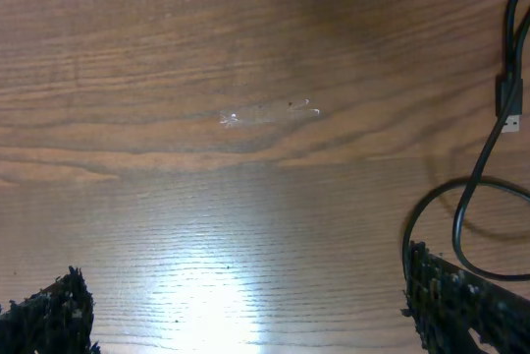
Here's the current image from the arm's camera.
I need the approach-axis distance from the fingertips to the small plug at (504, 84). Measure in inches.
7.2 in

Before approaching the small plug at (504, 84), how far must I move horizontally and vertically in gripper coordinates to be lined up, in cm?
20.8 cm to the right and 3.4 cm up

